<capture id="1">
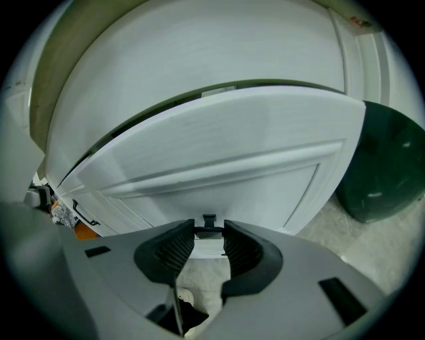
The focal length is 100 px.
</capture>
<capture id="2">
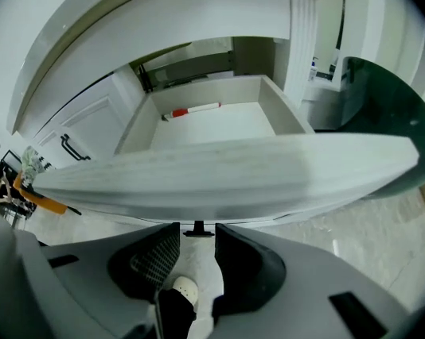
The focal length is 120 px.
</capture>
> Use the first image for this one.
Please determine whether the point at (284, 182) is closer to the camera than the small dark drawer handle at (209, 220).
Yes.
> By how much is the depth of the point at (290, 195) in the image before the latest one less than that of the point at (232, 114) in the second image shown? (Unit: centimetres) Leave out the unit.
15.0
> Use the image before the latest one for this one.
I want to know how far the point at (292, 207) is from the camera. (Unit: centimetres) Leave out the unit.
9.4
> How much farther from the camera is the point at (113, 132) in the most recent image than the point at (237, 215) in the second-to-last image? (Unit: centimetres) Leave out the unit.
13.4
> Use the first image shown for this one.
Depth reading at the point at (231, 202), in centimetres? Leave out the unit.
8.7
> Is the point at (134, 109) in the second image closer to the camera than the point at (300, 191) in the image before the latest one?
No.
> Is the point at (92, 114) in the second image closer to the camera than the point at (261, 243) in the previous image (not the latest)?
No.
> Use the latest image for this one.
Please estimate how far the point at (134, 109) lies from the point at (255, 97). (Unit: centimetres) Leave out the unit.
25.8
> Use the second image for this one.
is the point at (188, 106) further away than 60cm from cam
No.
